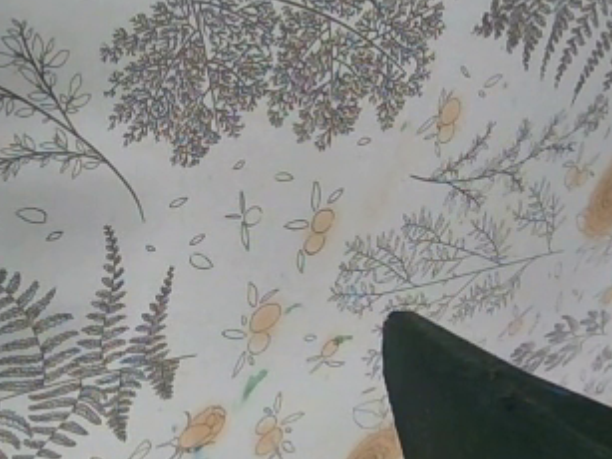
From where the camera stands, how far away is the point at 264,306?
25.7 centimetres

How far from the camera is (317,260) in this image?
266mm

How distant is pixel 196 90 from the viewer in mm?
199

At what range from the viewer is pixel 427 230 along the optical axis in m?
0.302

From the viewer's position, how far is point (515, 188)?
1.093ft

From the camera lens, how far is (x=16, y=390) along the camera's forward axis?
20.1 centimetres

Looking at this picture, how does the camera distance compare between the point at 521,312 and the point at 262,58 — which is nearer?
the point at 262,58

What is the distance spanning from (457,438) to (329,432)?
0.686 ft

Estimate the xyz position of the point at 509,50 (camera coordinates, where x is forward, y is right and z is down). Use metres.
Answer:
(0.287, 0.069, -0.062)

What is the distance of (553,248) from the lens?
14.97 inches

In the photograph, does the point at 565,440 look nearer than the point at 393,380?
Yes

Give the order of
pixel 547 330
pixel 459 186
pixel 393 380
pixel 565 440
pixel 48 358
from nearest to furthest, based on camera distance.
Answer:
pixel 565 440 < pixel 393 380 < pixel 48 358 < pixel 459 186 < pixel 547 330

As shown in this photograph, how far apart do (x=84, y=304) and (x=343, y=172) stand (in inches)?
3.73

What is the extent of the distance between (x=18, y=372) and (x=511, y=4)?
19.8 cm

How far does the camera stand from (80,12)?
16.8 centimetres

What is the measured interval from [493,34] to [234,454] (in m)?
0.170

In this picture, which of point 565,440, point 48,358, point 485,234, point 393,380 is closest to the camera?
point 565,440

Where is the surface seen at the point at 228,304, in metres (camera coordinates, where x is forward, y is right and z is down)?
(0.244, -0.025, 0.023)

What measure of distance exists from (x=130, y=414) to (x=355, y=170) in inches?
4.13

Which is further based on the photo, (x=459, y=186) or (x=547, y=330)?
(x=547, y=330)

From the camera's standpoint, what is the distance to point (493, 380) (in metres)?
0.110

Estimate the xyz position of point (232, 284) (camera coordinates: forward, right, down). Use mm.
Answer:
(241, -23, 17)
